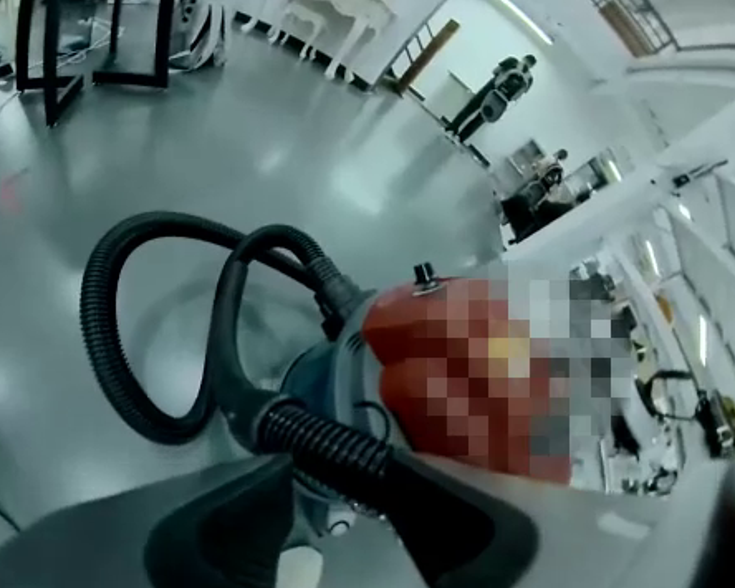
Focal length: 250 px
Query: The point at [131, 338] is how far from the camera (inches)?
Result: 12.8
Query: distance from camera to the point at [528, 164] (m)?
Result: 3.961
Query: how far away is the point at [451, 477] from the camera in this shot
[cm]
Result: 6.4
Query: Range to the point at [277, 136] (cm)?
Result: 94.2
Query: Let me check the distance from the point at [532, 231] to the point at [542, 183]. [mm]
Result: 2137
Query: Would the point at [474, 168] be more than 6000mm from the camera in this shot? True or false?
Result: False
